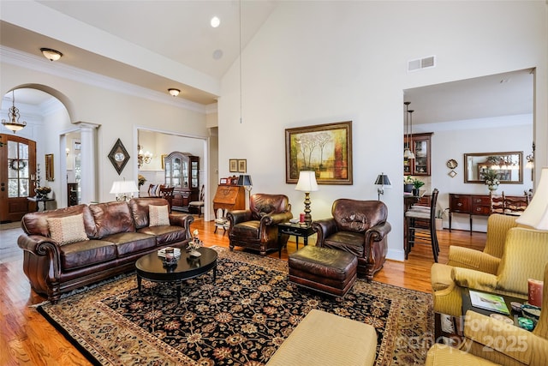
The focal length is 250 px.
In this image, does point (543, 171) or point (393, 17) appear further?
point (393, 17)

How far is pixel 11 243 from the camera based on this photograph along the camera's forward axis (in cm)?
518

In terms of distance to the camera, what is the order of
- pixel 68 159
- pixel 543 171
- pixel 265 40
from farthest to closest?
pixel 68 159, pixel 265 40, pixel 543 171

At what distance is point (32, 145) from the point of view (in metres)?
7.88

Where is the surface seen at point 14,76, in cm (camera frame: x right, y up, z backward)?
(-433, 177, -419)

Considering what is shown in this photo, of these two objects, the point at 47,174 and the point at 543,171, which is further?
the point at 47,174

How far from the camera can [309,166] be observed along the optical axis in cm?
512

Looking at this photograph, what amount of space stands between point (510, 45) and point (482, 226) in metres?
4.72

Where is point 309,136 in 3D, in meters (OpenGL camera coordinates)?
(0.72, 0.94, -5.07)

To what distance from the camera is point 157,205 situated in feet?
14.8

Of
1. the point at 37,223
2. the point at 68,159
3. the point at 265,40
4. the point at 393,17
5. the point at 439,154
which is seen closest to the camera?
the point at 37,223

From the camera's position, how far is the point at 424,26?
3934 millimetres

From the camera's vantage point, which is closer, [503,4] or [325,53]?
[503,4]

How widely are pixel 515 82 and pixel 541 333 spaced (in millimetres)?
4432

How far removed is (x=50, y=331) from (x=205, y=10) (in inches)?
210

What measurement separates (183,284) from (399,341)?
248 centimetres

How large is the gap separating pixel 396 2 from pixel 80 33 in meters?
5.15

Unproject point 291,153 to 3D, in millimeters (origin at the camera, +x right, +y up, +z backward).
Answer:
(372, 618, -5316)

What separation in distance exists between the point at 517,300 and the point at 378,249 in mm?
1680

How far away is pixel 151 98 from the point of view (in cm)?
610

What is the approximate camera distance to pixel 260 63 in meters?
5.74

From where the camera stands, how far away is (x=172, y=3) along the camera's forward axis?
440cm

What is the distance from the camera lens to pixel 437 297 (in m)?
2.05
